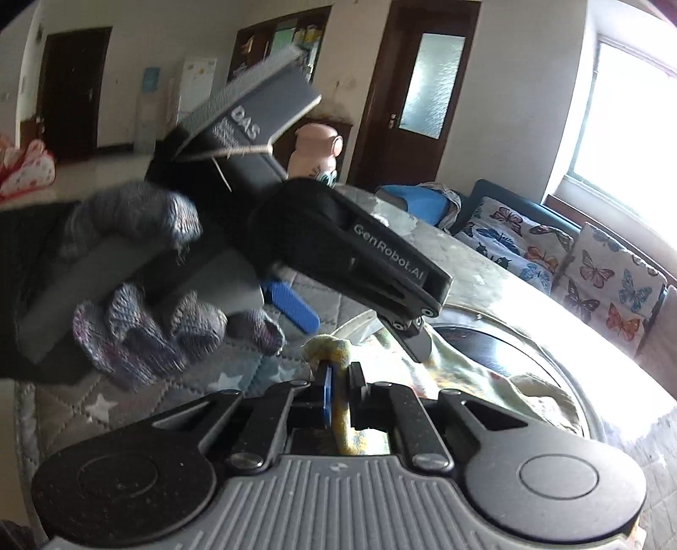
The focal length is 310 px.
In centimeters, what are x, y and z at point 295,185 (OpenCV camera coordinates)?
(-1.8, -4.3, 12.2)

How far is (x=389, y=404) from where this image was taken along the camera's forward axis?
8.9cm

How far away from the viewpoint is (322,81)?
101.75 inches

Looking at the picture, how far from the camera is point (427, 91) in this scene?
7.227 ft

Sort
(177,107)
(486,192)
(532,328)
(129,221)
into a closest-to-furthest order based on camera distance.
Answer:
(129,221), (532,328), (486,192), (177,107)

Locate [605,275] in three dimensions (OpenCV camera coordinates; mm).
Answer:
(1363, -91, 1178)

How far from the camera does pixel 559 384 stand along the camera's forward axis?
0.918 feet

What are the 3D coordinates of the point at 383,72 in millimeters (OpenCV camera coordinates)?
(382, -1886, 2198)

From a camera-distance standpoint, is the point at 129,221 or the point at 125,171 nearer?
the point at 129,221

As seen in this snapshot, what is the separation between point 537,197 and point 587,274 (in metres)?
0.608

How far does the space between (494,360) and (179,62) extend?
4.963m

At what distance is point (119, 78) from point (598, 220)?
18.165 ft

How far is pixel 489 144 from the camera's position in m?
1.724

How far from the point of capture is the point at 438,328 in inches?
13.07

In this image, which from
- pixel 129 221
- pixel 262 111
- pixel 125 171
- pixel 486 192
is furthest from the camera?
pixel 125 171

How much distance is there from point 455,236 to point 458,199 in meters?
0.250

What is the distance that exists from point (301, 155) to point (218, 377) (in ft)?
1.340

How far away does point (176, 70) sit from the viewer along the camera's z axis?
3134 millimetres

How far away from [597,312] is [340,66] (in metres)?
2.836

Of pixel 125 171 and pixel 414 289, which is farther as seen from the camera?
pixel 125 171

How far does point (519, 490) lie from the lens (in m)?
0.042

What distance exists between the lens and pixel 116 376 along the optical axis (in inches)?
4.03

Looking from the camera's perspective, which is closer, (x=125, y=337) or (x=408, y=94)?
(x=125, y=337)
